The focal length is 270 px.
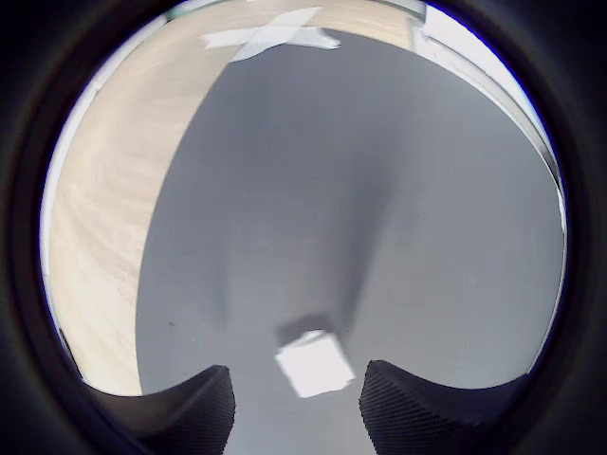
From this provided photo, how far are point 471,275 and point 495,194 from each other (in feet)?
0.162

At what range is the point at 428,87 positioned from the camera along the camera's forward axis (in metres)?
0.115

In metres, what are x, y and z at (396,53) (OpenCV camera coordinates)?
(0.060, -0.121, 0.119)

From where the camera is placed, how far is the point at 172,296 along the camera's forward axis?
0.367 ft

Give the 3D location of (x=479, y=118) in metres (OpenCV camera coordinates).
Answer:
(0.112, -0.075, 0.111)

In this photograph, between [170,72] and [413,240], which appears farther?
[170,72]

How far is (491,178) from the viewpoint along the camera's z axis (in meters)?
0.107

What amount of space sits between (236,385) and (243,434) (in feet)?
0.150

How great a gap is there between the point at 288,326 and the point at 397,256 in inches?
2.14

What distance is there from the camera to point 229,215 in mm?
114

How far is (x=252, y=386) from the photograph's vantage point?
105 millimetres

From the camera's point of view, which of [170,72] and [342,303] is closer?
[342,303]

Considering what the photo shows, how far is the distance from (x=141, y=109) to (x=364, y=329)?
0.197m

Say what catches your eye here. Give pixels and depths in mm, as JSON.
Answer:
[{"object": "mat", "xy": [379, 189], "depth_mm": 111}]

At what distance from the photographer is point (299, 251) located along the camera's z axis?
0.110 meters

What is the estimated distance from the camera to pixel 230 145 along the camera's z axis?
0.117 m

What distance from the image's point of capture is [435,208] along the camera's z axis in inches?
4.26
